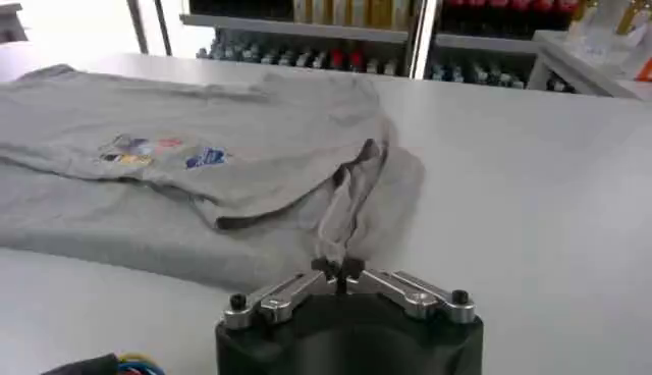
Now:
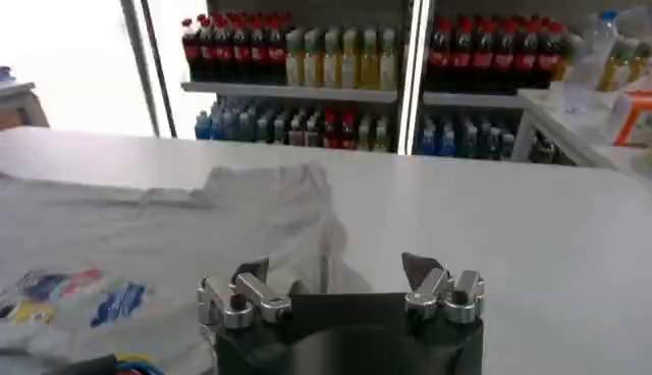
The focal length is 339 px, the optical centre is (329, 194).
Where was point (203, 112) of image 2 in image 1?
[202, 49]
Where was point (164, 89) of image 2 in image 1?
[162, 20]
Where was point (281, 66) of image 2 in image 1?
[288, 1]
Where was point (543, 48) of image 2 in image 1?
out of view
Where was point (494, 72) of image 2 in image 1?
[511, 13]
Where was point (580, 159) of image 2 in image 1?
[597, 94]
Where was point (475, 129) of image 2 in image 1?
[485, 75]
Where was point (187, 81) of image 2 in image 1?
[187, 12]
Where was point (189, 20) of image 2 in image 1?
out of view
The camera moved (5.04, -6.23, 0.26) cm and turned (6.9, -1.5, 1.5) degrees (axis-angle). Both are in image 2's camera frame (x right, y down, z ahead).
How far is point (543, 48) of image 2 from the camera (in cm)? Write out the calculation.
Match in image 1: out of view, so can't triangulate
Estimated depth ~ 113.1 cm
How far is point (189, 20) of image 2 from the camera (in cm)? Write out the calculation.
Match in image 1: out of view, so can't triangulate
Estimated depth ~ 139.6 cm
